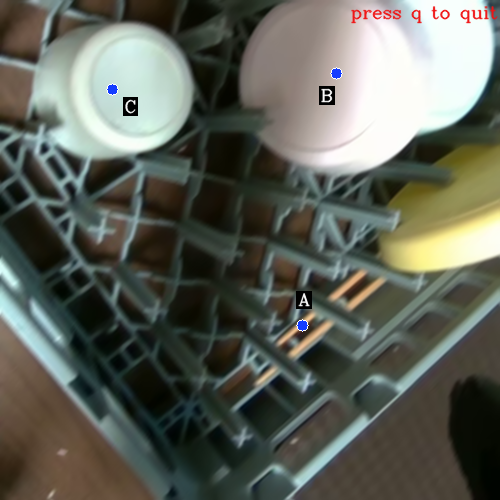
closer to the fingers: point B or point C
Point C.
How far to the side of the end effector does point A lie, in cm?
Right 7.0 centimetres.
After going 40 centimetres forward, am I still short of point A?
No.
